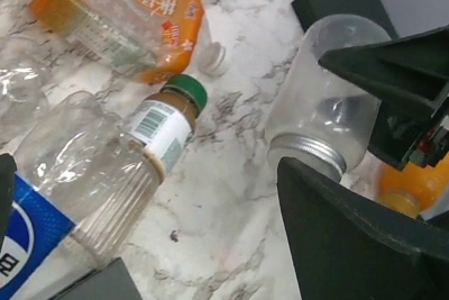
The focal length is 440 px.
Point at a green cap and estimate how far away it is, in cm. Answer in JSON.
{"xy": [182, 83], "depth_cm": 37.1}
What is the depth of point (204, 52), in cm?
44.0
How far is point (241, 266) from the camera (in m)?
0.391
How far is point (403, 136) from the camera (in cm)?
35.0
